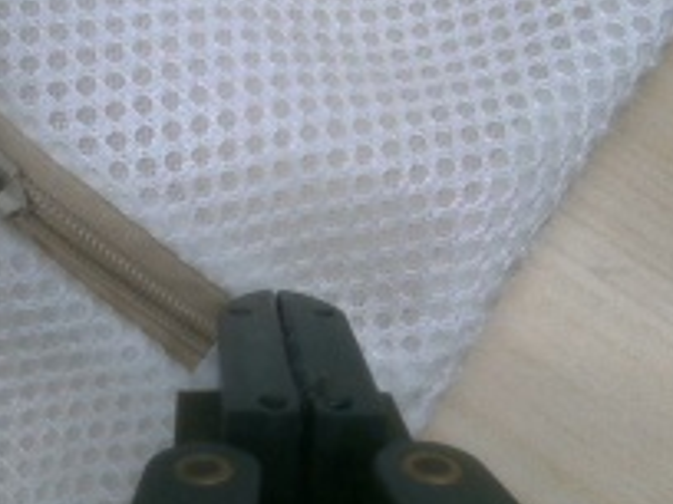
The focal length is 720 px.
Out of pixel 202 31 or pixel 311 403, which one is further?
pixel 202 31

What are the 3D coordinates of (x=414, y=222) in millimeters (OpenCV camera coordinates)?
(11, -4, 112)

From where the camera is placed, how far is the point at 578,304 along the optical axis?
12.0cm

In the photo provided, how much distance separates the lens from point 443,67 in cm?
12.0

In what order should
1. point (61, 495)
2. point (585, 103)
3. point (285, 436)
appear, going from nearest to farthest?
point (285, 436), point (61, 495), point (585, 103)

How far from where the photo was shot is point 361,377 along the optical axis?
0.073 meters

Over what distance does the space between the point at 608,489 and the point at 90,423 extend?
0.262 ft

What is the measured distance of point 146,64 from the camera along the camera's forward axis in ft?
0.370

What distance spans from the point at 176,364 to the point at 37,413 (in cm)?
2.3

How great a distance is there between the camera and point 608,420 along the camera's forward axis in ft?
0.385

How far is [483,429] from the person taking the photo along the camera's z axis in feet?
0.379

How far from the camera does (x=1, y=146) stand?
0.107 m

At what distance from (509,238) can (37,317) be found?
0.238ft

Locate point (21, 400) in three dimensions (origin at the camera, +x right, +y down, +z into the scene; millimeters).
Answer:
(-48, 23, 103)

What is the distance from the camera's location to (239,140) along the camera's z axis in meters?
0.111

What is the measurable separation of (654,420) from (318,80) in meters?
0.074

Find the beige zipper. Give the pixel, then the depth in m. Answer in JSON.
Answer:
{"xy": [107, 265], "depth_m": 0.106}
